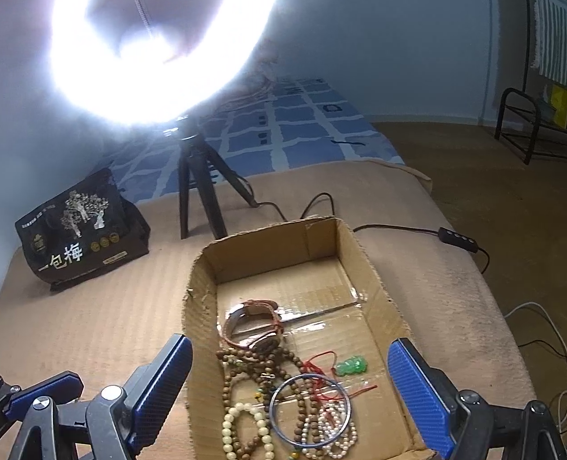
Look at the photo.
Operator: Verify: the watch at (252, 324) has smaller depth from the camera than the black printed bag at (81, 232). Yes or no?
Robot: yes
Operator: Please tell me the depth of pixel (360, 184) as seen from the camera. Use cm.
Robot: It's 46.5 centimeters away.
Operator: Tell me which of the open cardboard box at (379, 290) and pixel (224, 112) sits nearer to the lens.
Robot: The open cardboard box at (379, 290) is closest.
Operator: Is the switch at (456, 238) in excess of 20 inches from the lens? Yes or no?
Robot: no
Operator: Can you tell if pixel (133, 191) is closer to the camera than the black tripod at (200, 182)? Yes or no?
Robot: no
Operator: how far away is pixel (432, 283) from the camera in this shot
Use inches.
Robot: About 11.5 inches.
